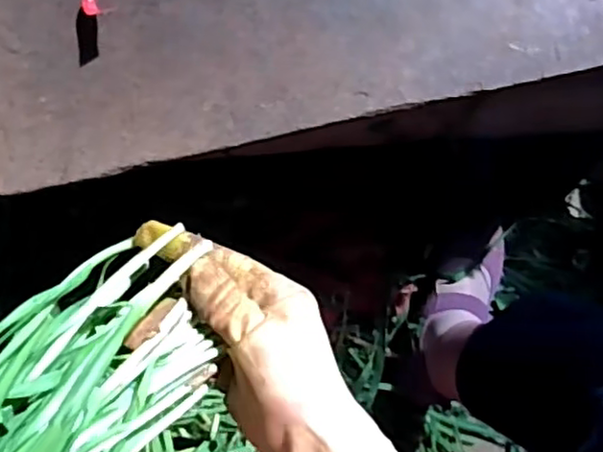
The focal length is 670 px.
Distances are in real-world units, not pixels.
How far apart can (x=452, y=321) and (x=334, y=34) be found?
1.172 feet

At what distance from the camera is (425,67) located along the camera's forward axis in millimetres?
423

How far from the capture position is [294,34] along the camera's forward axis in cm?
41.9

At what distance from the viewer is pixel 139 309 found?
12.92 inches

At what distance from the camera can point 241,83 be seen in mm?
415

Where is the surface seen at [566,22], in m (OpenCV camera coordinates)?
(0.164, -0.128, 0.432)

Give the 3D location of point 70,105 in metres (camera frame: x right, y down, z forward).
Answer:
(-0.144, -0.075, 0.406)

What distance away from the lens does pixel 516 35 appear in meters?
0.43

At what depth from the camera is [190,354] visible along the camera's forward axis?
35.9cm

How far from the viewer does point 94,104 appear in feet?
1.34

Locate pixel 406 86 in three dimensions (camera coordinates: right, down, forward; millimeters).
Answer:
(64, -86, 421)

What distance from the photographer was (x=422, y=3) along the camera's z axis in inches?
16.74

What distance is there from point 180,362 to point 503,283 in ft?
1.66

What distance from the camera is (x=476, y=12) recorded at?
1.404 ft
